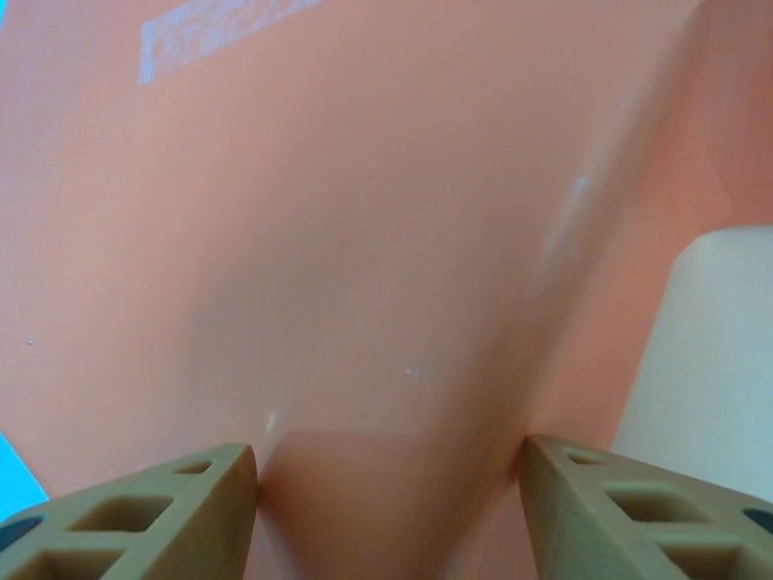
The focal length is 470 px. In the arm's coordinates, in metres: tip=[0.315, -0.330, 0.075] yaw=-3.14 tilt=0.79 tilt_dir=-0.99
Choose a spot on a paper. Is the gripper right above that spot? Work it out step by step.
Paper: at (387, 243)
Going straight down, the gripper lands at: (385, 458)
Offset right in the image ≈ 0.007 m
Offset up in the image ≈ 0.040 m
Image right, in the arm's axes = (cos(yaw), sin(yaw)) = (cos(-3.14), sin(-3.14)) = (-1.000, -0.002)
Image up, in the arm's axes = (-sin(yaw), cos(yaw)) = (0.002, -1.000)
Move = offset right × image right + offset up × image up = 0.007 × (-1.000, -0.002) + 0.040 × (0.002, -1.000) = (-0.007, -0.040) m
Goal = tip + move = (0.315, -0.330) + (-0.007, -0.040) = (0.308, -0.370) m
Distance to move = √((-0.007)² + (-0.040)²) = 0.041 m
Lined up (within 0.02 m)? 0.041 ≥ 0.02, so no
